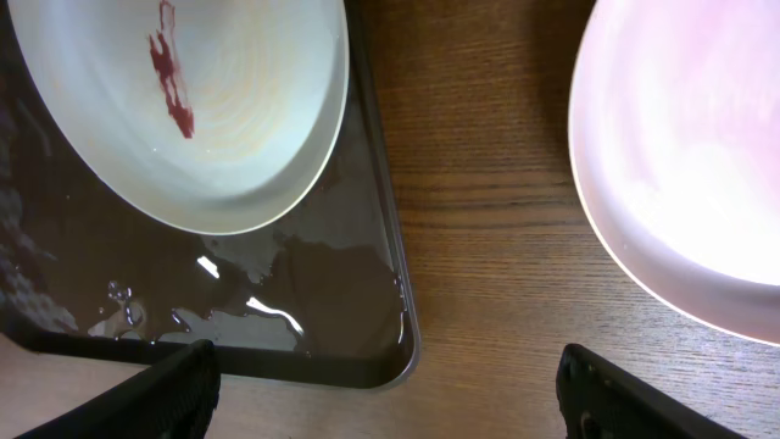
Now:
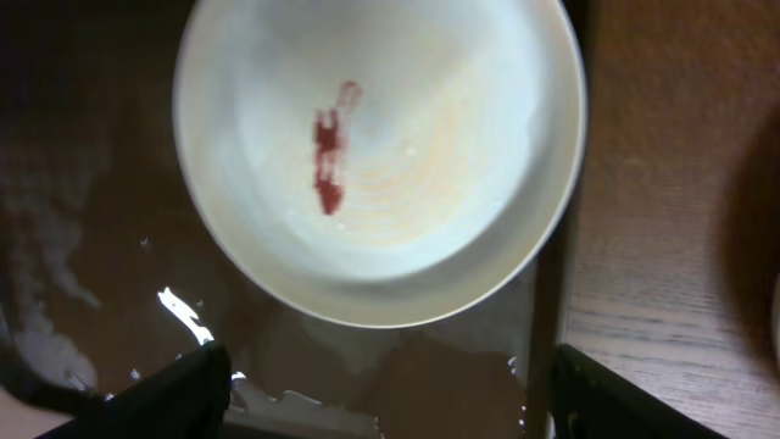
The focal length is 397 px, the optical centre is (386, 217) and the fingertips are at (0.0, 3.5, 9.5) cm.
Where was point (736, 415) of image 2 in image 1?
[589, 268]
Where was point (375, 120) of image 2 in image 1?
[194, 36]
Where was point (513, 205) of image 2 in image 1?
[330, 94]
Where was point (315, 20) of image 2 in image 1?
out of view
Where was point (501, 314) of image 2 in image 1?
[355, 206]
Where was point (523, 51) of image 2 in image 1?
out of view
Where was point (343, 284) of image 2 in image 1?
[222, 201]
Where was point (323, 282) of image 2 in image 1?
[206, 202]
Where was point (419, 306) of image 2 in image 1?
[278, 204]
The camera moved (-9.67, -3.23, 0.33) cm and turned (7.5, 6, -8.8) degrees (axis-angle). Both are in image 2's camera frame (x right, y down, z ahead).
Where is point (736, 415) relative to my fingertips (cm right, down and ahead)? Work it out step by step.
In image 1: (589, 268)
Lens distortion: small
Without the rotation = (589, 268) rotated by (-7.5, -6, 8.8) degrees = (531, 346)
Shift in x = 531 − 736 = -205 px
Pixels from centre = 531 − 386 = 145 px
Depth = (focal length × move right − pixels from centre × move ahead) / shift = (397 × (-9.67) − 145 × 0.33) / (-205) = (-3838.99 − 47.85) / (-205) = -3886.84 / (-205) = 19.0 cm
Right of the camera ≈ 16.9 cm
Down from the camera ≈ 9.5 cm
Offset = (right, down, depth) − fingertips = (16.9, 9.5, 19.0) − (0.0, 3.5, 9.5) = (16.9, 6.0, 9.5) cm
Is that point where the fingertips would close? no
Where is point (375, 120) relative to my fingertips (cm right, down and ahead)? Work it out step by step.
In image 1: (194, 36)
Lens distortion: small
Without the rotation = (194, 36) rotated by (-7.5, -6, 8.8) degrees = (179, 58)
Shift in x = 179 − 375 = -196 px
Pixels from centre = 179 − 386 = -207 px
Depth = (focal length × move right − pixels from centre × move ahead) / shift = (397 × (-9.67) − (-207) × 0.33) / (-196) = (-3838.99 − (-68.31)) / (-196) = -3770.68 / (-196) = 19.2 cm
Right of the camera = (x − centre x) × depth / focal length = (375 − 386) × 19.2 / 397 = -0.5 cm
Down from the camera = (y − centre y) × depth / focal length = (120 − 217) × 19.2 / 397 = -4.7 cm
Offset = (right, down, depth) − fingertips = (-0.5, -4.7, 19.2) − (0.0, 3.5, 9.5) = (-0.5, -8.2, 9.7) cm
Is that point where the fingertips would close? no
